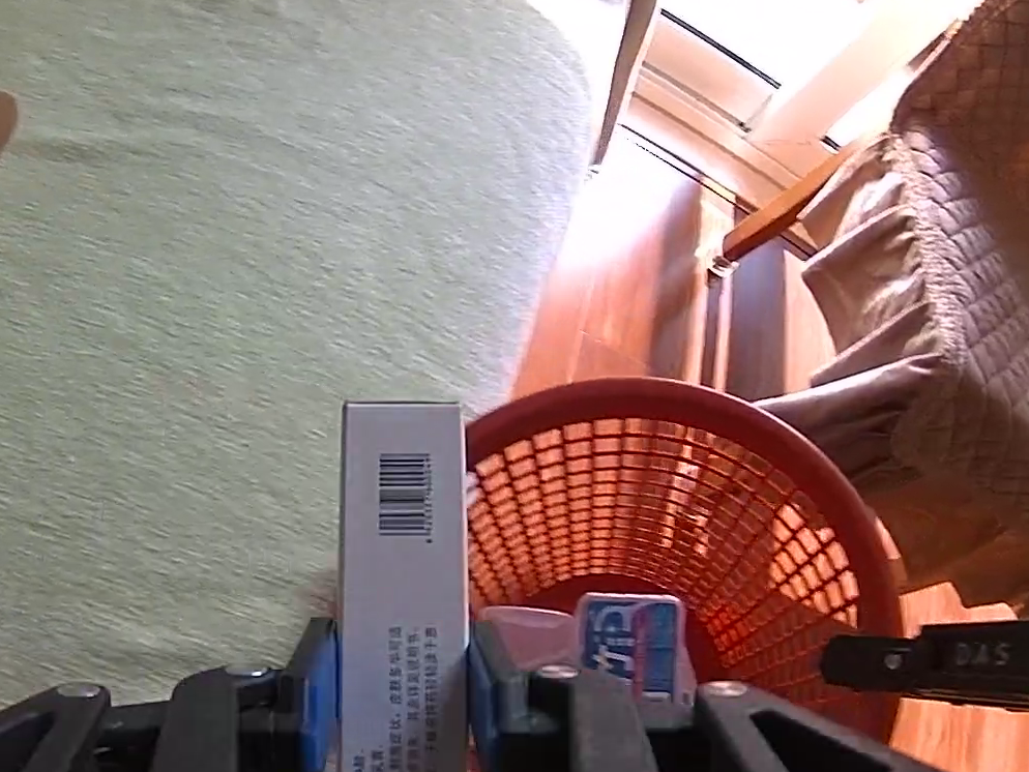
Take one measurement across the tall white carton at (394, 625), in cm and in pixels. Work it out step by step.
Actual span ≈ 2.3 cm
Opposite edges: (335, 626), (468, 625)
Span in the image = √((468 - 335)² + (626 - 625)²) = 133 px
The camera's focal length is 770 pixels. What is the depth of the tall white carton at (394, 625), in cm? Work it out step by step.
Distance from the camera = focal length · actual span / span in the image = 770 · 2.3 / 133 = 13.3 cm
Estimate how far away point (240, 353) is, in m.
0.311
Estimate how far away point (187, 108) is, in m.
0.328
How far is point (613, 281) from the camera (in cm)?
102.6
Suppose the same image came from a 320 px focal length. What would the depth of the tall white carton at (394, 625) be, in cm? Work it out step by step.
Distance from the camera = focal length · actual span / span in the image = 320 · 2.3 / 133 = 5.5 cm
